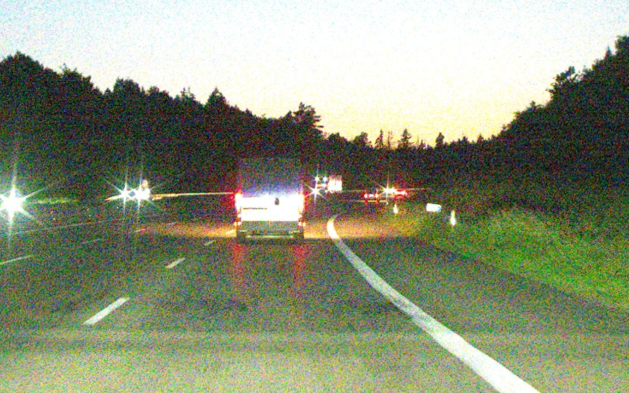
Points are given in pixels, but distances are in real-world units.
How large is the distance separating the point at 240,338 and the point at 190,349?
5.76 ft

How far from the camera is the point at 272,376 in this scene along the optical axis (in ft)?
53.2

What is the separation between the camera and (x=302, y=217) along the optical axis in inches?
2352

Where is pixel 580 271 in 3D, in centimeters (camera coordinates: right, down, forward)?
(443, 125, 3473)

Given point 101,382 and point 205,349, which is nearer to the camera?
point 101,382

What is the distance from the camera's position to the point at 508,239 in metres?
48.5

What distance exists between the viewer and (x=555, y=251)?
130ft

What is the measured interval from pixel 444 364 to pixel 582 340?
10.4ft

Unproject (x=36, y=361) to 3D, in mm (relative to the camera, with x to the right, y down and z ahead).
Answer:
(-2310, 1355, 17238)

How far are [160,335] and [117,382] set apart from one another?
192 inches

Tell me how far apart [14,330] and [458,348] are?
477cm

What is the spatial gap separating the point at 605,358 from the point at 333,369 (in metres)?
2.82

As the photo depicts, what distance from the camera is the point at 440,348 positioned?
62.2 feet

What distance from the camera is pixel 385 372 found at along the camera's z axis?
16.6 meters

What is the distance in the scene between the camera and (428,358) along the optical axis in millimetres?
18137

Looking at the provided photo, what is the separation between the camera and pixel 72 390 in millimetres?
14880

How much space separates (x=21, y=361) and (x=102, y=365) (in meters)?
0.87

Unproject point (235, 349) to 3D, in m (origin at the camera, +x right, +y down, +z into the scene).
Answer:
(-0.71, 1.36, 18.61)

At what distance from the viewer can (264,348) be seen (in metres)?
18.7
